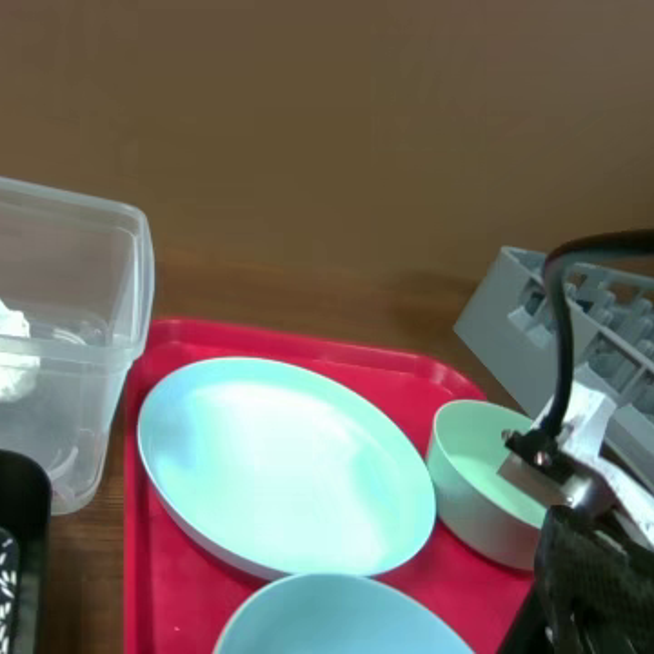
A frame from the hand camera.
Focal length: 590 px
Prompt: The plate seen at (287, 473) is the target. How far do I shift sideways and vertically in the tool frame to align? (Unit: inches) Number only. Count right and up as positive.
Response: [+0.8, -6.7]

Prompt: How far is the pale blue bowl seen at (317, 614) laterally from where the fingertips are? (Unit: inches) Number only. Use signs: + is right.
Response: +1.1

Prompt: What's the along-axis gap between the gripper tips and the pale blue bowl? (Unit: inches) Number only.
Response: 4.0

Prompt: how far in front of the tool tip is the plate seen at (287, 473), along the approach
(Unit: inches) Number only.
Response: 8.7

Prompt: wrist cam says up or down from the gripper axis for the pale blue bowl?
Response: down

